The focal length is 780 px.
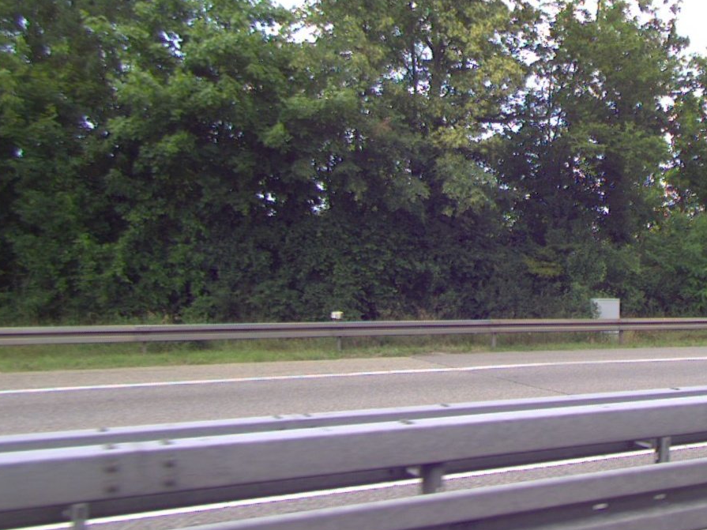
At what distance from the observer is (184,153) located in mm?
17730

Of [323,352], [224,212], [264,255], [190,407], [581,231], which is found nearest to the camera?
[190,407]

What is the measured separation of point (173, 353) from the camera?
16404 mm

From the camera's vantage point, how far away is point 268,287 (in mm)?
19995

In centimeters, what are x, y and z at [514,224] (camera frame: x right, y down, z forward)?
(625, -150, 2955)

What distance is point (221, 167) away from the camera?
18981mm

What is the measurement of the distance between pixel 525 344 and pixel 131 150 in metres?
10.4

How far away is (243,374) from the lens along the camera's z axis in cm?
1438

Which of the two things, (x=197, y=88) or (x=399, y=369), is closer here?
(x=399, y=369)

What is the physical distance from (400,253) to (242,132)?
5.15 metres

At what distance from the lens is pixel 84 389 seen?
42.1ft

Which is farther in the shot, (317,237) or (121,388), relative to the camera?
(317,237)

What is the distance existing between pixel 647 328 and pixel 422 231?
746 centimetres

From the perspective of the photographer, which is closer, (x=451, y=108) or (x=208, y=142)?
(x=208, y=142)

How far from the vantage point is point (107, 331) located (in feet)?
52.6

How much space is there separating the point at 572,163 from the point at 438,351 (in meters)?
8.91

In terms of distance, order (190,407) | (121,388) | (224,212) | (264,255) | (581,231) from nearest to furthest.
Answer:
(190,407) < (121,388) < (264,255) < (224,212) < (581,231)

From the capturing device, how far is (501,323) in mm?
19031

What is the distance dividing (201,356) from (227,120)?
5.80 m

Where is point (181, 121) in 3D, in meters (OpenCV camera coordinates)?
(-3.68, -3.02, 18.02)

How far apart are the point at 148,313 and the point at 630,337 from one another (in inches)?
505

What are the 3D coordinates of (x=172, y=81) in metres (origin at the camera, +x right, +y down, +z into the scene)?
(-3.63, -3.62, 16.97)

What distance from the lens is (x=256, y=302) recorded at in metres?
19.8
